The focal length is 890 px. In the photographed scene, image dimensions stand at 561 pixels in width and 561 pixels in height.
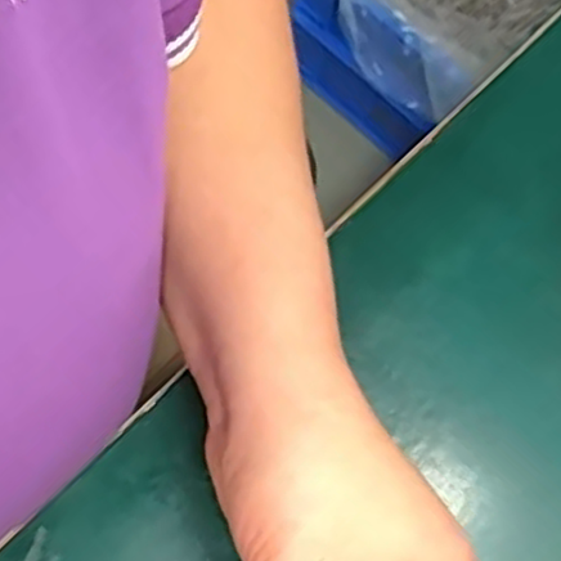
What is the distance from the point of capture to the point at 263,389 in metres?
0.24

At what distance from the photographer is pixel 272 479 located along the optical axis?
22.7 cm

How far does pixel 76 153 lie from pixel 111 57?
2.6 cm

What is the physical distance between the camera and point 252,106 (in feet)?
0.99

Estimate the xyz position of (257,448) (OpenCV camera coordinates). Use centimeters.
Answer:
(-0.6, 4.4, 23.2)

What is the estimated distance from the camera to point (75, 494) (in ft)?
0.91

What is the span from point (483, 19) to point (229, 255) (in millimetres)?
958

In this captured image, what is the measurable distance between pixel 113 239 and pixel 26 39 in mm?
62

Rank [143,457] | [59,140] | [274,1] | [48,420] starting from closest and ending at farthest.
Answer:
[59,140], [48,420], [143,457], [274,1]

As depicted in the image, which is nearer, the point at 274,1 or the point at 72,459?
the point at 72,459

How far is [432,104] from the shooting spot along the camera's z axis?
3.370ft

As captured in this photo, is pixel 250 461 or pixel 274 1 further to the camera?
pixel 274 1

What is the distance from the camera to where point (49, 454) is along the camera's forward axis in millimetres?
266

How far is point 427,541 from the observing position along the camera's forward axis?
228mm

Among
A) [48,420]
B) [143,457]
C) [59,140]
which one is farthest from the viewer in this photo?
[143,457]

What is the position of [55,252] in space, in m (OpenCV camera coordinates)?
(-0.059, -0.007, 0.229)

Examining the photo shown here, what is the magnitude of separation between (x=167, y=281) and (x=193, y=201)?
2.7 centimetres

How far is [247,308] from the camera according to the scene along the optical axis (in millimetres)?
250

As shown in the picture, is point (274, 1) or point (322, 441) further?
point (274, 1)

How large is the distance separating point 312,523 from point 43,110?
4.78 inches

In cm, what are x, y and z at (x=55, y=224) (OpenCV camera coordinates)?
(-5.8, -1.4, 22.6)

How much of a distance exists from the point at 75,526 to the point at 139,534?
0.02m

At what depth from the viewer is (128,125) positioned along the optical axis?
0.24 metres
